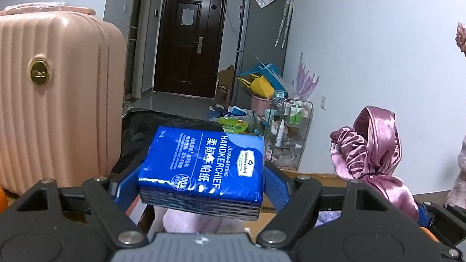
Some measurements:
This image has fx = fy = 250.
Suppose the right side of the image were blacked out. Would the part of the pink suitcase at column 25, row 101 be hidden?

No.

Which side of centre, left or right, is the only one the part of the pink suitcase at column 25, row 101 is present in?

Left.

